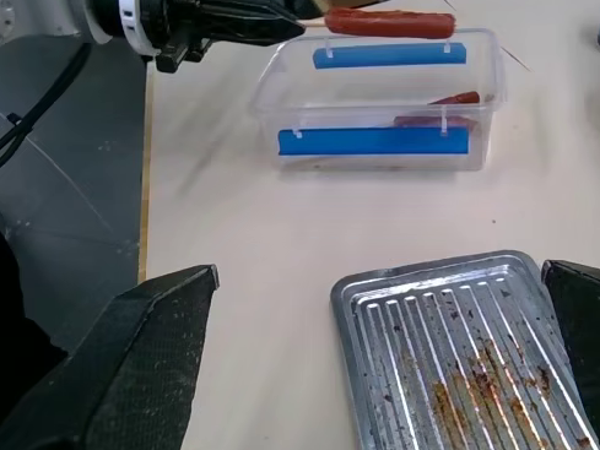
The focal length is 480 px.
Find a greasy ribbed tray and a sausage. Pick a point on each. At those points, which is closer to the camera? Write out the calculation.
Greasy ribbed tray: at (479, 440), depth ≈ 24.1 cm
Sausage: at (345, 21), depth ≈ 31.2 cm
Comparison: 24.1 < 31.2
Closer to the camera: greasy ribbed tray
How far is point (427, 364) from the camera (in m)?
0.271
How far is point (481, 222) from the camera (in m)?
0.348
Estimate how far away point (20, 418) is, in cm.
5.5
